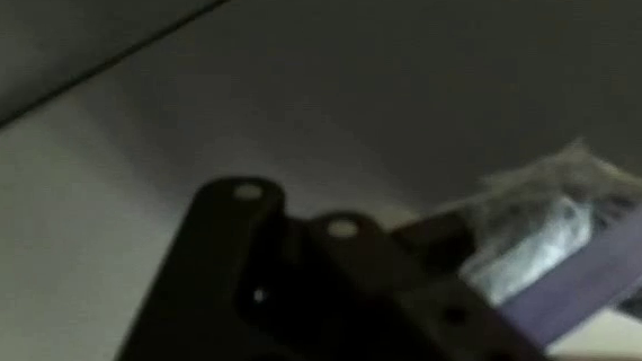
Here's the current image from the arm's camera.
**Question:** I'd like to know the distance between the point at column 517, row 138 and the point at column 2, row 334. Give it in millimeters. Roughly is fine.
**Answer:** 110mm

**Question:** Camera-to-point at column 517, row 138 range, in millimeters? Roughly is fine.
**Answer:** 172mm

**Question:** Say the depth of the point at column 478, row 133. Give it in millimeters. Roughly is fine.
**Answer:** 173mm

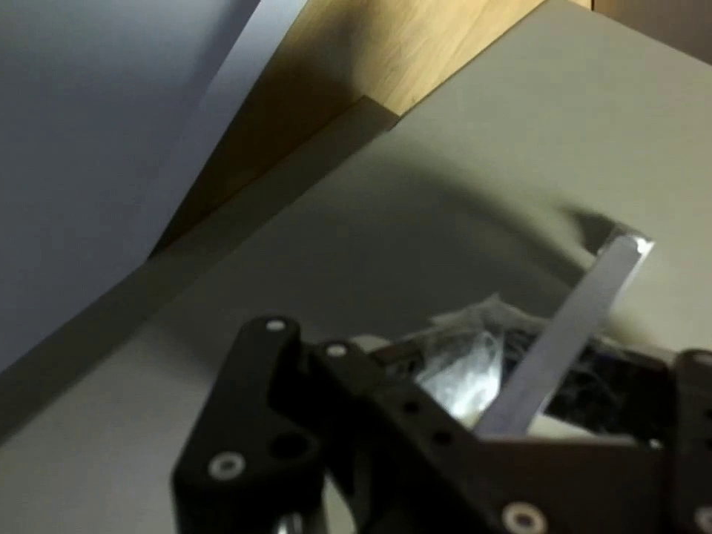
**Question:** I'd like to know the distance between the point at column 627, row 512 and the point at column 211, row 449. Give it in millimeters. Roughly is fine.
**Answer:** 64mm

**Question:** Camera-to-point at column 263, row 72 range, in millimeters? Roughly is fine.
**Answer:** 313mm

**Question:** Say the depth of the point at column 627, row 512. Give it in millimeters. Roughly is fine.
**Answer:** 78mm

